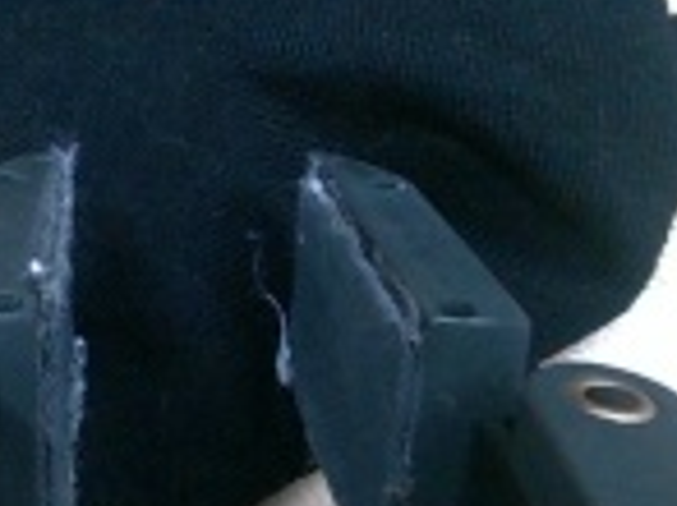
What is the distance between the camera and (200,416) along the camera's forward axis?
3.77 inches

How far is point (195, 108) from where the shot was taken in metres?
0.116

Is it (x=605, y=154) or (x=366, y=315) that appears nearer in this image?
(x=366, y=315)

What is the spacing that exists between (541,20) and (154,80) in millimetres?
45

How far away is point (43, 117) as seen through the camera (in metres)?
0.113

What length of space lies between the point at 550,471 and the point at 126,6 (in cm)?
8.3

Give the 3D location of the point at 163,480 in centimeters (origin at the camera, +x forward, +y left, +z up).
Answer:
(9.1, 1.6, -2.1)

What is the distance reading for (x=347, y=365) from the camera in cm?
8.5

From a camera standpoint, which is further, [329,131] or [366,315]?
[329,131]

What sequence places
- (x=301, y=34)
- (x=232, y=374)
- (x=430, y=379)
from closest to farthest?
(x=430, y=379), (x=232, y=374), (x=301, y=34)

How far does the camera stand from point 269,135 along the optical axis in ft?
0.377

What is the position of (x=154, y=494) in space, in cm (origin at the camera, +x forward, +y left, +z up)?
(9.1, 1.7, -2.2)

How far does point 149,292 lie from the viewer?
10.1 cm

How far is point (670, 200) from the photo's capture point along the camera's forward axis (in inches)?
4.54

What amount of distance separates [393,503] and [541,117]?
5.2cm

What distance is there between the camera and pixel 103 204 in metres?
0.105

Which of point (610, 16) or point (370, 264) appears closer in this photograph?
point (370, 264)

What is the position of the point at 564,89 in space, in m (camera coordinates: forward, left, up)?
(0.117, -0.024, 0.018)

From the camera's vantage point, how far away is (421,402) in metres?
0.075

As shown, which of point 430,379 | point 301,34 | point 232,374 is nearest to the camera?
point 430,379

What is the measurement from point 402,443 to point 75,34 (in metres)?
0.071

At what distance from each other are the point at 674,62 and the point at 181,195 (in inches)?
2.27

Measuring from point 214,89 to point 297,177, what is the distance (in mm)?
16
